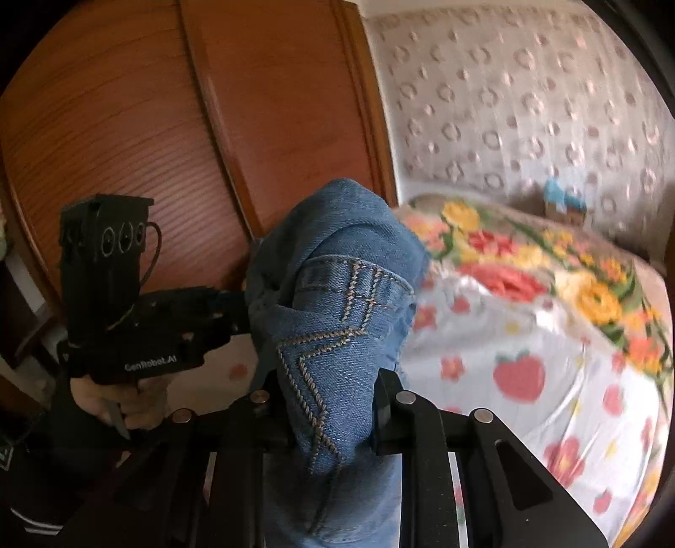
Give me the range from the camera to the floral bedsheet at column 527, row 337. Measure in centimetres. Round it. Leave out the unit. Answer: 27
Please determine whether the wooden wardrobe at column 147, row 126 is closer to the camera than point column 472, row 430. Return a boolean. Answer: false
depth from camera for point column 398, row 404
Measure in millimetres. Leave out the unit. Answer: 78
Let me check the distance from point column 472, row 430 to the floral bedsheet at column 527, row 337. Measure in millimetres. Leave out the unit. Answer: 308
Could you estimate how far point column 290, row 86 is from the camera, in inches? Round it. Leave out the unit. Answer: 30
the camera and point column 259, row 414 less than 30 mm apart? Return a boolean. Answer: false
